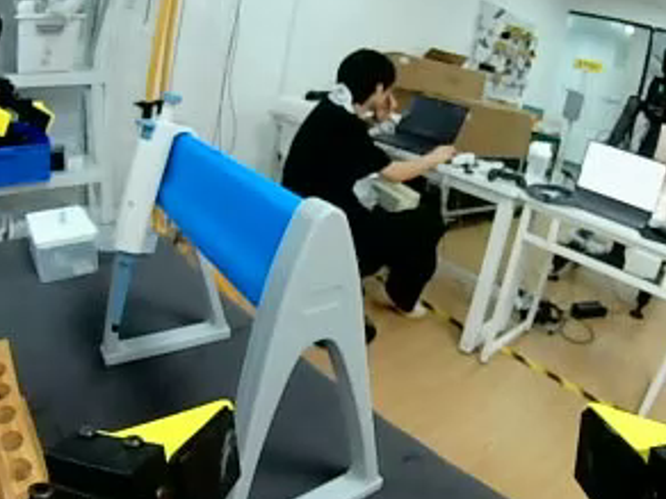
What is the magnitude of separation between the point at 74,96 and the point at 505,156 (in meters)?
2.98

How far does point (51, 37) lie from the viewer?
1.49 meters

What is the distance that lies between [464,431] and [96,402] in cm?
139.1

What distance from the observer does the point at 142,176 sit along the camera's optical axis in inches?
15.53

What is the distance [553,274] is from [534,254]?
1.182 feet

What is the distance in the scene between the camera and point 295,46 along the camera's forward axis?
288.4 cm

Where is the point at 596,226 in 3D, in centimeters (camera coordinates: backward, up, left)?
(-143.5, 7.6, -87.3)

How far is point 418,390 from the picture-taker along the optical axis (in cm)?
175.3

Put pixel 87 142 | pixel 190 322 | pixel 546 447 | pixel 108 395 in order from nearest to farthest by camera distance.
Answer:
pixel 108 395 → pixel 190 322 → pixel 546 447 → pixel 87 142

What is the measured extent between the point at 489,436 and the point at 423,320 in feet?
2.62

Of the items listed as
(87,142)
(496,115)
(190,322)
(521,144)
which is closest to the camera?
(190,322)

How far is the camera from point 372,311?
228.4 centimetres

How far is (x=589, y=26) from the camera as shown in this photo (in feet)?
15.90

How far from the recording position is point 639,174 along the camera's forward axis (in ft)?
5.24

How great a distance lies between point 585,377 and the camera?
6.162 feet

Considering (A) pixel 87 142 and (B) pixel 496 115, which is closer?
(A) pixel 87 142

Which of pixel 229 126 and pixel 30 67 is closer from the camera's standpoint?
pixel 30 67

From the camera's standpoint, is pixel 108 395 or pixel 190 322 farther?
pixel 190 322

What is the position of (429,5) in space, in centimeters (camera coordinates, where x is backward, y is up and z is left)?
(-346.2, 196.5, -72.1)

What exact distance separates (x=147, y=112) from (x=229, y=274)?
1.75 m

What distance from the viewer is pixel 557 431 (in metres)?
1.55

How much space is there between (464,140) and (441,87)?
2.107ft

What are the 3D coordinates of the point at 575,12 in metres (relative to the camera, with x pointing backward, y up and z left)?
(-4.917, 2.994, -2.923)
